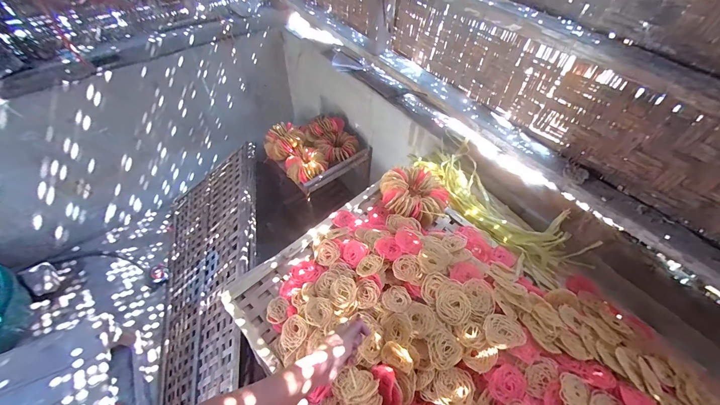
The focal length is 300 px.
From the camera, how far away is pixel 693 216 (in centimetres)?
71.4

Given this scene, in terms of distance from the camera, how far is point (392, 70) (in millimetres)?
1107

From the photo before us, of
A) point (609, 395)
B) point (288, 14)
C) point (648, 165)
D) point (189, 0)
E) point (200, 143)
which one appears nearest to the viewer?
point (609, 395)

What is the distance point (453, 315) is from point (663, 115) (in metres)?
0.640

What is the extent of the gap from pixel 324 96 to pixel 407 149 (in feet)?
1.951

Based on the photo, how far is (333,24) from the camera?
1283 millimetres

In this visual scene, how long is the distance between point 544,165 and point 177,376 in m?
1.511

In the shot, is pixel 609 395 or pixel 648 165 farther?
pixel 648 165

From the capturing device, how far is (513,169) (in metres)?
0.986

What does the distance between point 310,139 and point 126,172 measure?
43.40 inches

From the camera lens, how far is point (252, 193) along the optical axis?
4.552ft

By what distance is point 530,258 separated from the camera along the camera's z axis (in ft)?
2.619

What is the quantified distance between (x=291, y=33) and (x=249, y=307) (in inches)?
54.29

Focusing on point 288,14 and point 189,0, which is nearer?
point 189,0

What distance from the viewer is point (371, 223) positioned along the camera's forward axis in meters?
0.848

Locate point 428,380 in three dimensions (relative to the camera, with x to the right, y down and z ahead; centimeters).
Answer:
(12.6, 32.8, 55.7)

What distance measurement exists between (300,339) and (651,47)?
3.116 feet

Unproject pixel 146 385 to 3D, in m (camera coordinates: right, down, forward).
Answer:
(-0.939, 0.802, 1.331)

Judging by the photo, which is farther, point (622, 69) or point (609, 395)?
point (622, 69)

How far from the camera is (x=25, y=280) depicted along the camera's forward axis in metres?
1.596

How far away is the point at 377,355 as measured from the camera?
0.595 m

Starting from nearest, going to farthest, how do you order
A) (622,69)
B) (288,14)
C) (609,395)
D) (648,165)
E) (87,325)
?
(609,395) → (622,69) → (648,165) → (87,325) → (288,14)

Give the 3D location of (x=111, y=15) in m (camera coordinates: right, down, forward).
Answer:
(-0.989, -0.747, 1.209)
